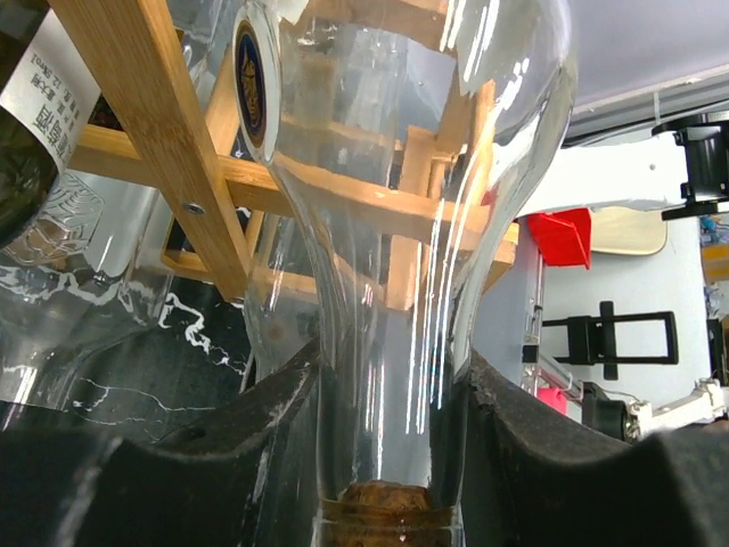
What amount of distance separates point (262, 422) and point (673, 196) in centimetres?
43.9

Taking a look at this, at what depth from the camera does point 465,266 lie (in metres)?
0.110

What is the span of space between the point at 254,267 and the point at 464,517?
15.2 cm

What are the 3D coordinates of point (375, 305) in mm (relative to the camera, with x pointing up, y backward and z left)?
(-7, -107, -3)

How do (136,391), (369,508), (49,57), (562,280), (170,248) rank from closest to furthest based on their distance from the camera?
(369,508) → (49,57) → (170,248) → (136,391) → (562,280)

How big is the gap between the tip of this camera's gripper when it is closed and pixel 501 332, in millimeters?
631

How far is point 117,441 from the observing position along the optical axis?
0.040 meters

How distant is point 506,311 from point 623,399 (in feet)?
1.392

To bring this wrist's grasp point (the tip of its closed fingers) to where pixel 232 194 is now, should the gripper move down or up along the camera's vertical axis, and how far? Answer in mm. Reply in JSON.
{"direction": "up", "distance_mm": 46}

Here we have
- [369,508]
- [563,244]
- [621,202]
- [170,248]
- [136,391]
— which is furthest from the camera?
[563,244]

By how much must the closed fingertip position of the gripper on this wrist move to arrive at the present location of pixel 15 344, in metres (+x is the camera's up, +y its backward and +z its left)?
(-0.017, -0.111, 0.185)

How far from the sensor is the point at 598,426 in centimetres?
95.6

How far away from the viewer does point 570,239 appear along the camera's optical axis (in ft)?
2.793

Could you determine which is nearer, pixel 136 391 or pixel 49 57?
pixel 49 57

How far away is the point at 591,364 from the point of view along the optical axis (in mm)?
1962

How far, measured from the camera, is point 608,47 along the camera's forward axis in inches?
22.45

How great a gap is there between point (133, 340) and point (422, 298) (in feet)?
0.845

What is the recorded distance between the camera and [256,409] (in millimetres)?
86

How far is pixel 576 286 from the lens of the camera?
233.0 cm

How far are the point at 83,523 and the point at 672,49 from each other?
703 millimetres

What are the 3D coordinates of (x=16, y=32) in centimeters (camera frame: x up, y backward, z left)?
(5.2, -11.1, 7.4)

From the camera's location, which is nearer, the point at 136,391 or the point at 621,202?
the point at 136,391

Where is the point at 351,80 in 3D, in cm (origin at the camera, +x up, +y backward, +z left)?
(4.0, -10.4, 0.3)

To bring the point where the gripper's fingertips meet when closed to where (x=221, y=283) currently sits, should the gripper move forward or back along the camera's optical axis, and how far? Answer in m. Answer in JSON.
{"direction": "forward", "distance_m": 0.094}

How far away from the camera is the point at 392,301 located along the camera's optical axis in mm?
106

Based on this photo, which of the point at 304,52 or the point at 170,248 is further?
the point at 170,248

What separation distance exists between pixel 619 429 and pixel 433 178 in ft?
3.354
